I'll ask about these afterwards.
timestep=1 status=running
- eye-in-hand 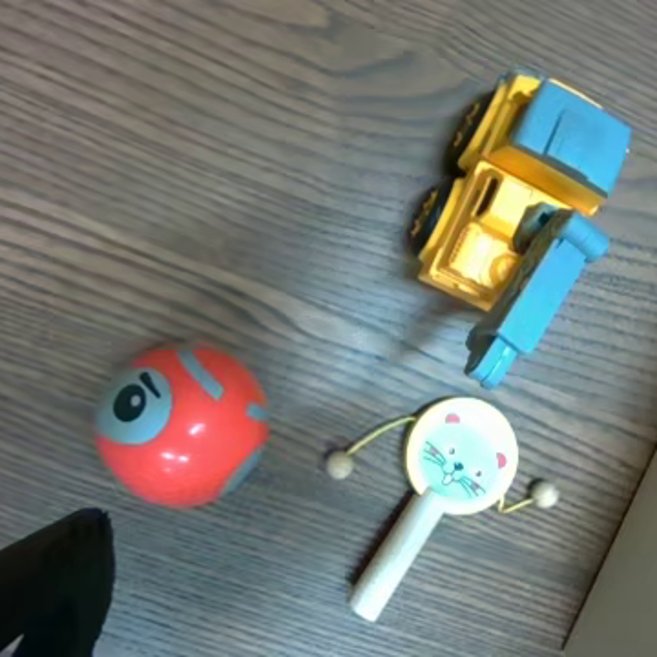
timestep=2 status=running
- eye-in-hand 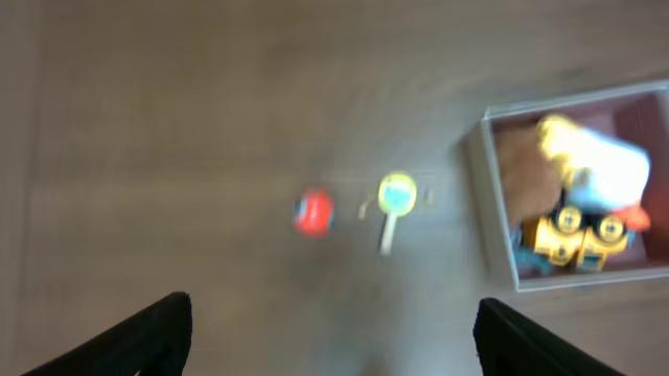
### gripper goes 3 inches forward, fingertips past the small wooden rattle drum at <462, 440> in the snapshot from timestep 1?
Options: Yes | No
No

